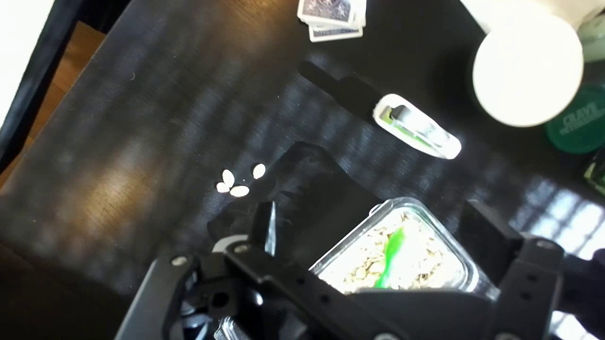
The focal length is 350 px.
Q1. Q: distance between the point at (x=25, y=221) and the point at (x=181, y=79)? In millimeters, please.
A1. around 275 mm

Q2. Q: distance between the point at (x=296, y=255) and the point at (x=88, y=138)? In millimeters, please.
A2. around 299 mm

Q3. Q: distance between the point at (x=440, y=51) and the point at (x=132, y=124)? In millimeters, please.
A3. around 383 mm

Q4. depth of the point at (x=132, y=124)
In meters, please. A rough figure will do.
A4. around 0.43 m

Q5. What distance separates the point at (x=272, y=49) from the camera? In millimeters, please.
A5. around 413 mm

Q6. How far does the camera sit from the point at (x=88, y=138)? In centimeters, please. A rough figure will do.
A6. around 43 cm

